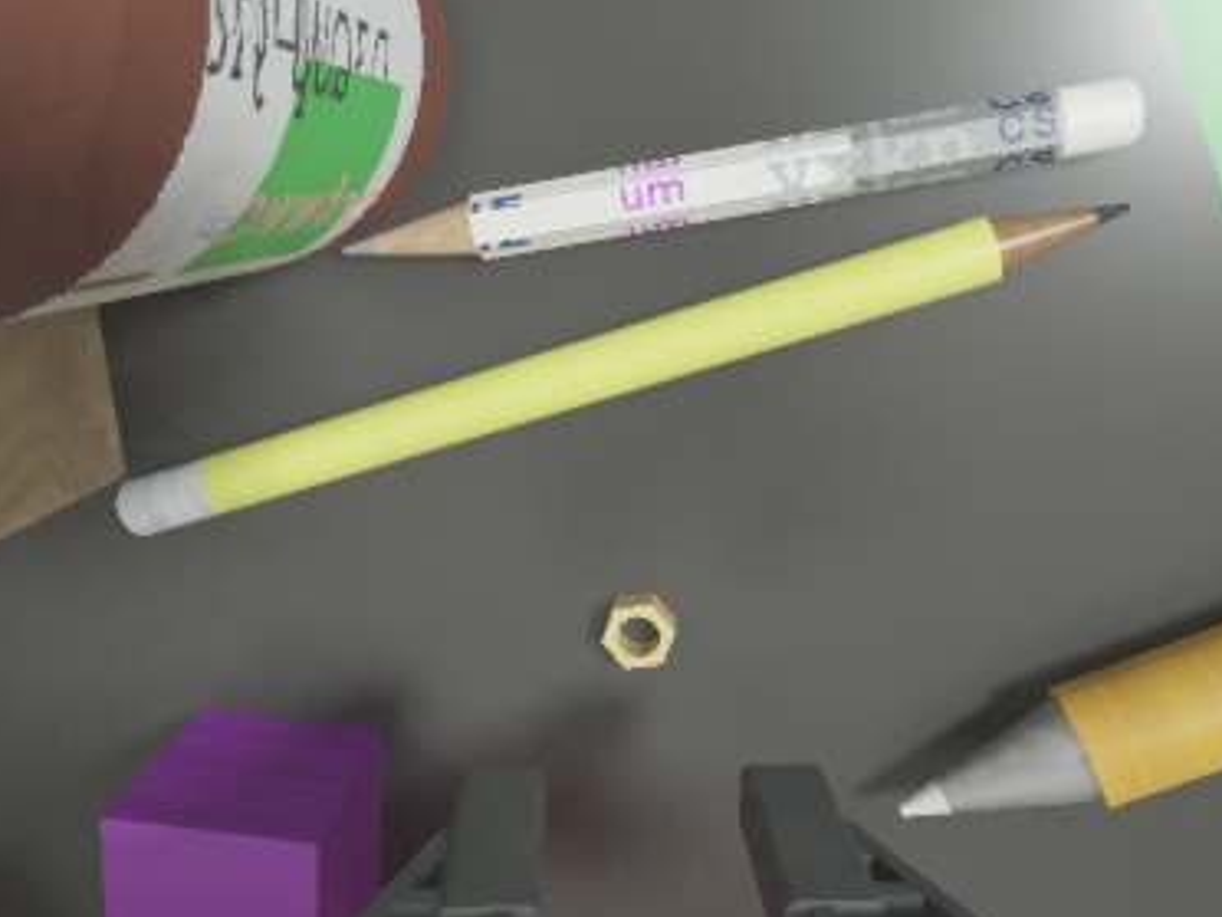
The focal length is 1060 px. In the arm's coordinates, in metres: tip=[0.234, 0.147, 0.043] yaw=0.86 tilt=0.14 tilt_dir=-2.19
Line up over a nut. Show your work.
Nut: at (635, 649)
Where the gripper would land: (656, 657)
Offset right in the image ~ -0.004 m
Offset up in the image ~ 0.000 m
Image right, in the arm's axes = (cos(yaw), sin(yaw)) = (cos(0.86), sin(0.86)) = (0.652, 0.758)
Image up, in the arm's axes = (-sin(yaw), cos(yaw)) = (-0.758, 0.652)
Move = offset right * image right + offset up * image up = -0.004 * (0.652, 0.758) + 0.000 * (-0.758, 0.652) = (-0.003, -0.003) m
Target = tip + move = (0.234, 0.147) + (-0.003, -0.003) = (0.231, 0.144) m
Distance to move = sqrt((-0.003)**2 + (-0.003)**2) = 0.004 m
Lined up before the move (within 0.02 m)? 0.004 < 0.02, so yes
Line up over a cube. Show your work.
Cube: at (238, 859)
Where the gripper would land: (656, 657)
Offset right in the image ~ -0.055 m
Offset up in the image ~ -0.021 m
Image right, in the arm's axes = (cos(yaw), sin(yaw)) = (cos(0.86), sin(0.86)) = (0.652, 0.758)
Image up, in the arm's axes = (-sin(yaw), cos(yaw)) = (-0.758, 0.652)
Move = offset right * image right + offset up * image up = -0.055 * (0.652, 0.758) + (-0.021) * (-0.758, 0.652) = (-0.020, -0.055) m
Target = tip + move = (0.234, 0.147) + (-0.020, -0.055) = (0.214, 0.092) m
Distance to move = sqrt((-0.020)**2 + (-0.055)**2) = 0.059 m
Lined up before the move (within 0.02 m)? 0.059 >= 0.02, so no
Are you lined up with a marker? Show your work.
Marker: at (1217, 698)
Where the gripper would land: (656, 657)
Offset right in the image ~ 0.075 m
Offset up in the image ~ 0.004 m
Image right, in the arm's axes = (cos(yaw), sin(yaw)) = (cos(0.86), sin(0.86)) = (0.652, 0.758)
Image up, in the arm's axes = (-sin(yaw), cos(yaw)) = (-0.758, 0.652)
Move = offset right * image right + offset up * image up = 0.075 * (0.652, 0.758) + 0.004 * (-0.758, 0.652) = (0.046, 0.059) m
Target = tip + move = (0.234, 0.147) + (0.046, 0.059) = (0.280, 0.206) m
Distance to move = sqrt(0.046**2 + 0.059**2) = 0.075 m
Lined up (within 0.02 m)? 0.075 >= 0.02, so no
